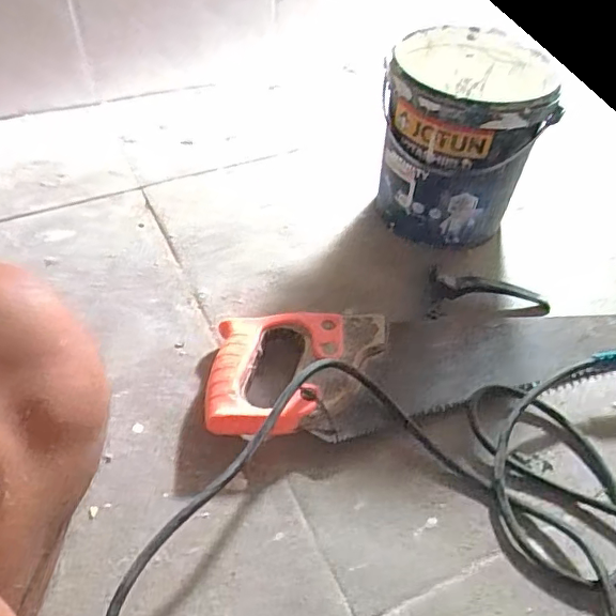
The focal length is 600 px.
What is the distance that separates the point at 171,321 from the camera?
22.04 inches

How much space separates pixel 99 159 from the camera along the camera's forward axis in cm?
72.1

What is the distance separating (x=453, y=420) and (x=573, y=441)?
100 millimetres

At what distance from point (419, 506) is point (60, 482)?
256 mm

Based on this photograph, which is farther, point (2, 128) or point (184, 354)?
point (2, 128)

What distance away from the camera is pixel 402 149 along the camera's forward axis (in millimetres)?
598

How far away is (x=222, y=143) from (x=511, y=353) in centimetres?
43.1

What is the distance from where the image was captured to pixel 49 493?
31.4 centimetres

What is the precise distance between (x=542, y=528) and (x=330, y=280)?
0.293m

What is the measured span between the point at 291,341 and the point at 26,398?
0.821ft

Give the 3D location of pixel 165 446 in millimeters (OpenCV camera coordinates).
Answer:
(-111, 108, 470)

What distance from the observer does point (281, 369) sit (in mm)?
514

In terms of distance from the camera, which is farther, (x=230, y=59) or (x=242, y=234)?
(x=230, y=59)

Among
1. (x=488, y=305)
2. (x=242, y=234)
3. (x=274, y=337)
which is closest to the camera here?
(x=274, y=337)

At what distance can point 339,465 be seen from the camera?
18.20 inches

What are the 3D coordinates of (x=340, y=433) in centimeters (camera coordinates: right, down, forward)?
(2.5, 9.7, 46.8)

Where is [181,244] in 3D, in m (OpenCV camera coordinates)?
(-0.132, -0.066, 0.629)

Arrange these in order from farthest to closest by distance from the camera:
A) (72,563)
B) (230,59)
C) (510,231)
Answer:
1. (230,59)
2. (510,231)
3. (72,563)

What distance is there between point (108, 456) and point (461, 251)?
399 millimetres

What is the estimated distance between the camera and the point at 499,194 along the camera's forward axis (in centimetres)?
59.8

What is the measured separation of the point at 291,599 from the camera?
399mm

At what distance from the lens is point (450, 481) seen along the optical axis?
46.1cm

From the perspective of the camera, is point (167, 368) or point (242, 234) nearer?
point (167, 368)
